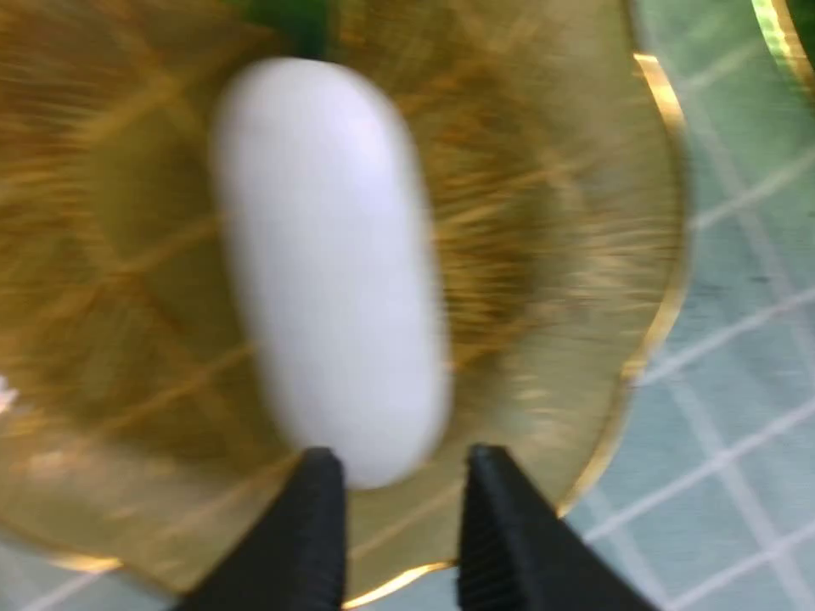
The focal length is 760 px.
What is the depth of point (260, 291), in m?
0.214
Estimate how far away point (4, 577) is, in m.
0.268
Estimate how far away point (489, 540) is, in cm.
9.4
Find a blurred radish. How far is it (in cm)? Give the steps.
Pixel: (334, 263)
Endpoints: (292, 58), (380, 487)
Apparent size = √((380 − 292)² + (487 − 58)²) = 438 px
Physical size ≈ 12.5 cm
Depth = focal length × physical size ÷ apparent size = 760 × 12.5 ÷ 438 = 21.7 cm
